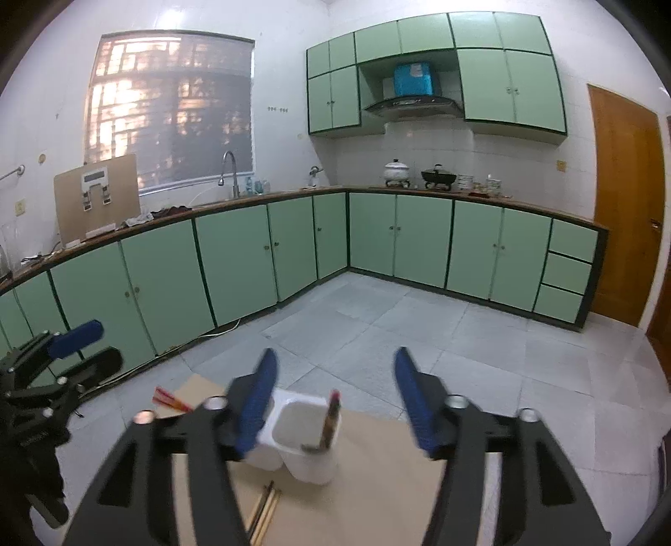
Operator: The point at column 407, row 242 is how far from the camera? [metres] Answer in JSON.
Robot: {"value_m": 1.98}
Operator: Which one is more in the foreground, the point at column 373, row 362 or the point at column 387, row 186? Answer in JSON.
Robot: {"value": "point at column 373, row 362"}
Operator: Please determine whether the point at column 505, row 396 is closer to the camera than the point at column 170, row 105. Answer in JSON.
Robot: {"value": true}
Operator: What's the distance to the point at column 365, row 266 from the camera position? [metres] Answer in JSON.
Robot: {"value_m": 2.33}
